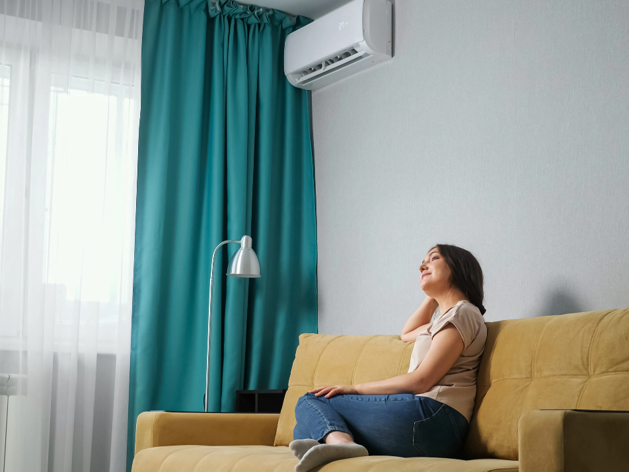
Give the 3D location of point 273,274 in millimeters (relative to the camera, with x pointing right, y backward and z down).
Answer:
(-228, -3793, 213)

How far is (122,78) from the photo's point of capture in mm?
3500

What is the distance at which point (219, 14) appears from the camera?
3.80m

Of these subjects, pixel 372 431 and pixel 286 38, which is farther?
pixel 286 38

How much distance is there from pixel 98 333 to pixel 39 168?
0.83 metres

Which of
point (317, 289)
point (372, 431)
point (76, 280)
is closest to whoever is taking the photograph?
point (372, 431)

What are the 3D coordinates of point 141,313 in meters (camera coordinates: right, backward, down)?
(-0.86, -3.42, 0.38)

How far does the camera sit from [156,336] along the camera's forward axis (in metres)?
3.42

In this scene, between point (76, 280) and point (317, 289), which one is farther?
point (317, 289)

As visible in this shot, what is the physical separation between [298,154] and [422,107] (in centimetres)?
95

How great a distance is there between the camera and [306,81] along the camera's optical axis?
153 inches

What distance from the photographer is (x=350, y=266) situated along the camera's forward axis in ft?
11.8

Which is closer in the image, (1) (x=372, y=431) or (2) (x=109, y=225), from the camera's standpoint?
(1) (x=372, y=431)

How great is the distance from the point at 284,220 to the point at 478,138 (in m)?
1.29

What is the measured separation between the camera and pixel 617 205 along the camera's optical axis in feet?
7.61

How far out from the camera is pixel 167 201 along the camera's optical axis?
3.56 m

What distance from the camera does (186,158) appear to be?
360cm

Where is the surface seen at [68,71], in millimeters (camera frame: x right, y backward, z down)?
(-1203, -3357, -802)

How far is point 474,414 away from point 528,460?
75 cm

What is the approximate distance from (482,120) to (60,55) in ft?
6.70

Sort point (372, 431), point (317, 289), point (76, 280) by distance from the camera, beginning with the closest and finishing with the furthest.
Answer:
point (372, 431)
point (76, 280)
point (317, 289)

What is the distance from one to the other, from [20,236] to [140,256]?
570 millimetres

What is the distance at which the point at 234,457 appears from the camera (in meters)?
2.08
